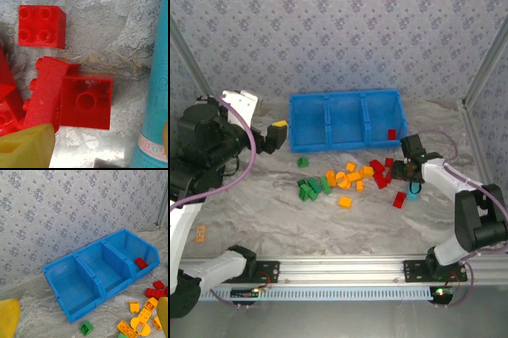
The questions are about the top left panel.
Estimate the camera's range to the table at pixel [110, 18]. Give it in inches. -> It's 5.4 inches away.
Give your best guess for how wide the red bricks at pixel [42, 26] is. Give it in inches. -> My estimate is 1.4 inches.
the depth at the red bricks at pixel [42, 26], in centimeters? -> 12.0 centimeters from the camera.
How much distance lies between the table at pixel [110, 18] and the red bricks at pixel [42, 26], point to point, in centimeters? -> Best guess: 5.6 centimeters.
